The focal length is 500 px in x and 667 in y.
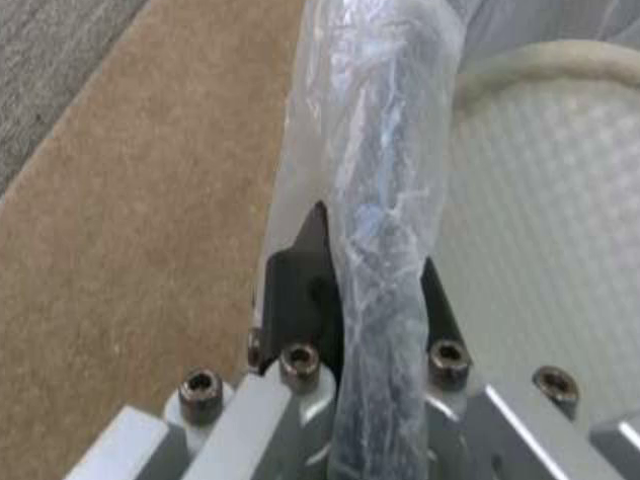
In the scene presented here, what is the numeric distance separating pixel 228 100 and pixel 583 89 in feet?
1.405

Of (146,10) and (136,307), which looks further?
(146,10)

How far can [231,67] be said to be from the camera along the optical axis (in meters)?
0.581

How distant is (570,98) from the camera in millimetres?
180

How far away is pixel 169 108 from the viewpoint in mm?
527

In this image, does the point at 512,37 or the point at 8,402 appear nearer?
the point at 512,37

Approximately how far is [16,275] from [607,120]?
1.380 feet

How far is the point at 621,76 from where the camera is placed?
0.573ft

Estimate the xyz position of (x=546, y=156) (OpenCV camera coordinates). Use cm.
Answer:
(8.2, -2.3, 18.3)

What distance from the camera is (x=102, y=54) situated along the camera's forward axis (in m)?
0.543

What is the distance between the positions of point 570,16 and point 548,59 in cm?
1.2

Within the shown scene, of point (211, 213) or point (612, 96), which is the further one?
point (211, 213)

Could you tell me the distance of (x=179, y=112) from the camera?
527mm

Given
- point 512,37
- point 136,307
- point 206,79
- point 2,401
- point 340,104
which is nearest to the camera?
point 340,104

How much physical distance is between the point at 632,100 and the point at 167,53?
49.8 cm

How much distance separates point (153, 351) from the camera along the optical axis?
400 mm

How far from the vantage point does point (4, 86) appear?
0.490 meters

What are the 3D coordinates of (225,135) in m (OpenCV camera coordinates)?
(-0.101, -0.084, 0.528)

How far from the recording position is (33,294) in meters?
0.396

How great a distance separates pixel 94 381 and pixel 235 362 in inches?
4.38

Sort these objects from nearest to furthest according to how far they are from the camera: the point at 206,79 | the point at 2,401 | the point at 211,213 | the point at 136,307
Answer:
the point at 2,401 < the point at 136,307 < the point at 211,213 < the point at 206,79

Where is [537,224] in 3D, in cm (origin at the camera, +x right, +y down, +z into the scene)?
(8.1, -0.4, 18.8)

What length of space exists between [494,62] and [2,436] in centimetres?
36.7
